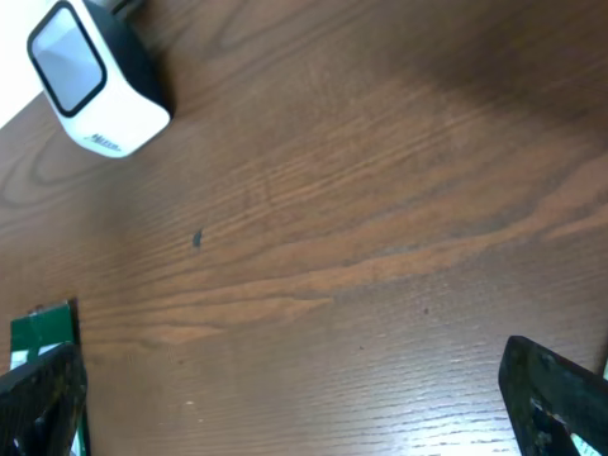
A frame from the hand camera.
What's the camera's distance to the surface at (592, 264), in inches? Maybe 9.0 inches.
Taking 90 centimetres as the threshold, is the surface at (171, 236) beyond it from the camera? no
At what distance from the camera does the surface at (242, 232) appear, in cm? Roughly 34.3 centimetres.
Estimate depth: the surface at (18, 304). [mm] It's 504 millimetres away.
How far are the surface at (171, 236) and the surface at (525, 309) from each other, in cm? About 29.2 centimetres, straight-line.
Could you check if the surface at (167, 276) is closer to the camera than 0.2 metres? no
